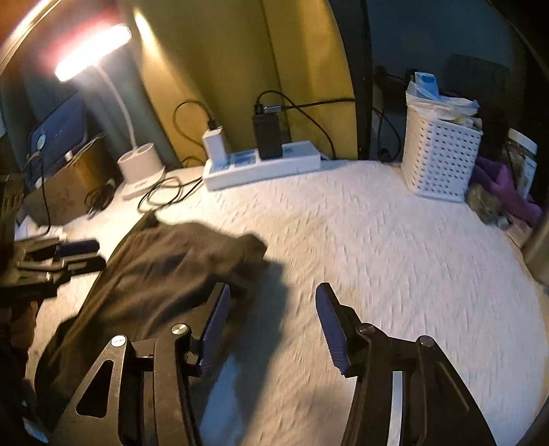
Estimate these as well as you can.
### Where along the depth axis is point (381, 349), counting from the camera? Report lengths in cm. Leave out the unit.
6.1

### Between point (231, 161) and point (297, 91), which is further from where the shot was taken?
point (231, 161)

### From this vantage point, how far off is point (415, 286)? Report lengths in cm. Leave out the unit.
16.2

### How distant is point (381, 349) from point (129, 294)? Report lengths in cm. Leave out the unit.
20.7

